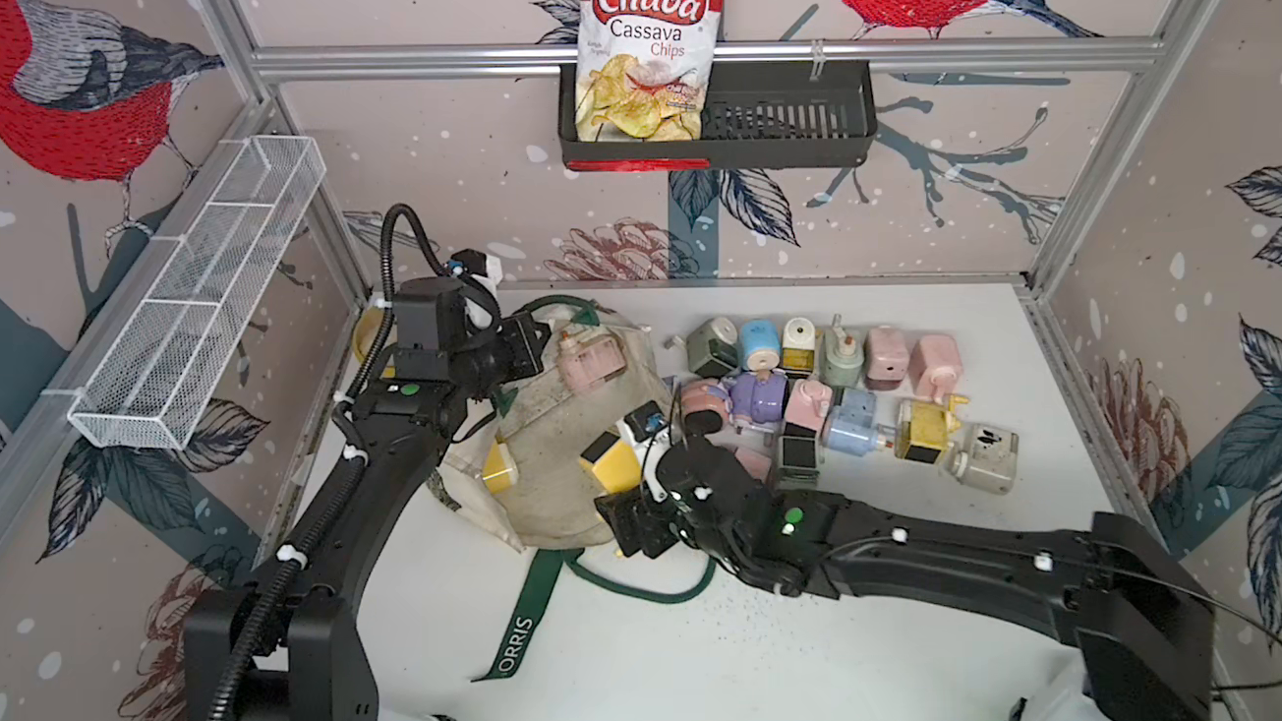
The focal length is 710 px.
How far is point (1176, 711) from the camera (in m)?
0.44
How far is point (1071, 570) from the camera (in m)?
0.47
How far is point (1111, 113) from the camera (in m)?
1.03
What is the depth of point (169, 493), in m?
0.82
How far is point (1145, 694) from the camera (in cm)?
43.4
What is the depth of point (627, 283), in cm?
127.2
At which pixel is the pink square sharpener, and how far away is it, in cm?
(938, 361), 103.5 cm
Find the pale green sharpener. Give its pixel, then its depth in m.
(843, 366), 1.047 m
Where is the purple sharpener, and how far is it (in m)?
(765, 399), 1.010 m
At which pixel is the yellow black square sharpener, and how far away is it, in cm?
(921, 429), 99.3 cm
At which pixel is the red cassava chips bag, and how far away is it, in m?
(646, 54), 0.863 m
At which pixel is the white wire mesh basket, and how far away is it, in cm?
(140, 395), 70.2 cm
